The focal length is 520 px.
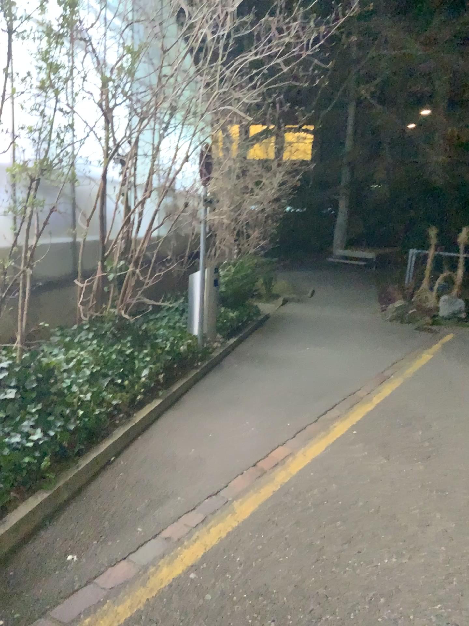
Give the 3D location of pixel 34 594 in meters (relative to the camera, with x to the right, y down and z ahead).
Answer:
(-0.84, 1.21, 2.19)

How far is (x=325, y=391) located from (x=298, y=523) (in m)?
2.26

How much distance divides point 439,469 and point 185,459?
173 centimetres

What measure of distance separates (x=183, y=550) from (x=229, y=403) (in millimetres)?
2092

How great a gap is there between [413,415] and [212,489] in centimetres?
217

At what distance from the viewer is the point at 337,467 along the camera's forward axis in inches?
138

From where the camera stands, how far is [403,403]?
4.78 meters

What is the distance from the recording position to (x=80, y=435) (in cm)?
332

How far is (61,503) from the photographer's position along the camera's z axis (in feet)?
9.28

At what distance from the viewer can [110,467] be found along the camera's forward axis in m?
3.30

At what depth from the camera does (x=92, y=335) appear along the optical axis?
182 inches

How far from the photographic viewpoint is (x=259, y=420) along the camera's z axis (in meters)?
4.25

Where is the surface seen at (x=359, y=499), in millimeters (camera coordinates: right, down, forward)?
(749, 1149, 3102)

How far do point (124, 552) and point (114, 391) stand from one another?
1.62 metres

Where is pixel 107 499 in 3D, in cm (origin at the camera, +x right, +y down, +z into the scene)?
(-71, 109, 294)

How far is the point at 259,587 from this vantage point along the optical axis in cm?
230

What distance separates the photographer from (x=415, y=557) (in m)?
2.56

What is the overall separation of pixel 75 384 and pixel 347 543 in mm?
2054
